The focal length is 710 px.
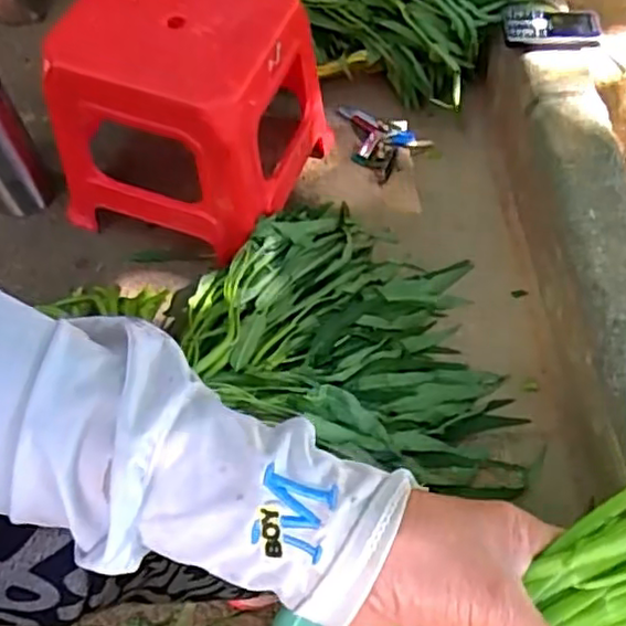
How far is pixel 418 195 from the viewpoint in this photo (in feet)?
3.188

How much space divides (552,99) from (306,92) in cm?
30.0

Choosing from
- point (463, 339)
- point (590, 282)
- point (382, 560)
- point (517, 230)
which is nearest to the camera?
point (382, 560)

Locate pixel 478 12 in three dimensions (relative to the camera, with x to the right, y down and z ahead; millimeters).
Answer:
(222, -400, 953)

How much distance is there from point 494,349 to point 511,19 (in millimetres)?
424

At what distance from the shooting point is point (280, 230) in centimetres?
85.7

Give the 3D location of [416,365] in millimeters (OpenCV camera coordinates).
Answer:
(120, 62, 809)

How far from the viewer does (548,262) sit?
83.9 cm

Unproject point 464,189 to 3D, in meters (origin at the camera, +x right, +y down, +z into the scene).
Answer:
(0.211, -0.171, 0.982)

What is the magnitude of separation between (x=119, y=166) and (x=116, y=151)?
2.1cm

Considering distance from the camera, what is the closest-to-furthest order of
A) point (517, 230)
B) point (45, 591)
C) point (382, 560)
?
point (382, 560) → point (45, 591) → point (517, 230)

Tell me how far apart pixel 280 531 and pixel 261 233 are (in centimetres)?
61.5

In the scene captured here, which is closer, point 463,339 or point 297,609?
point 297,609

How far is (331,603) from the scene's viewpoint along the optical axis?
0.257 meters

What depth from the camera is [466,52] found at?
962mm

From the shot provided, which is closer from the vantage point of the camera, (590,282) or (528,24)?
(590,282)

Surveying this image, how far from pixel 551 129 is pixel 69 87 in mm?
549

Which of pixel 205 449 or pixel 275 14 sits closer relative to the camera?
pixel 205 449

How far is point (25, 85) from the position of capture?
3.663 ft

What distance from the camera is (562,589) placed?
0.276 metres

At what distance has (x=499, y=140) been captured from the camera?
0.965 m

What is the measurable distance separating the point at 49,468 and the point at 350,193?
2.469 ft

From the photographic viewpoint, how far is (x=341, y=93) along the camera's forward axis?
3.422ft
